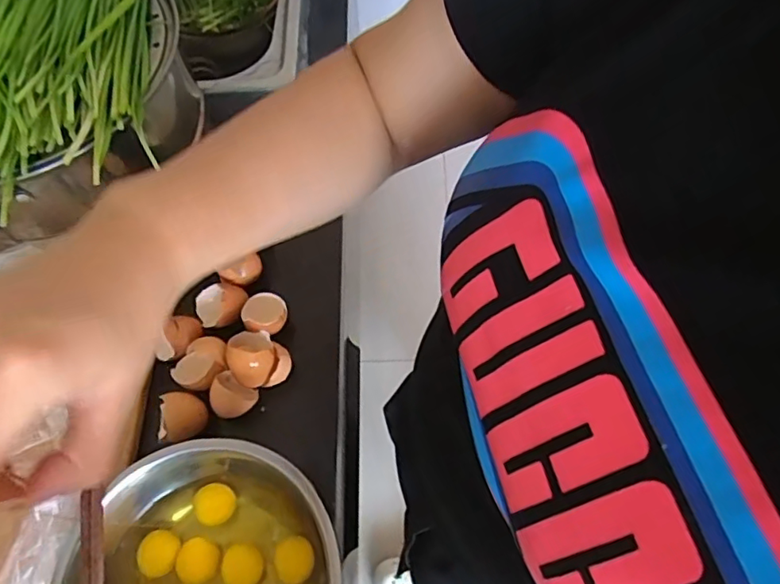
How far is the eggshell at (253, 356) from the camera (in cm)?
51.3
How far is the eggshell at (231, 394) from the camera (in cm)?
51.2
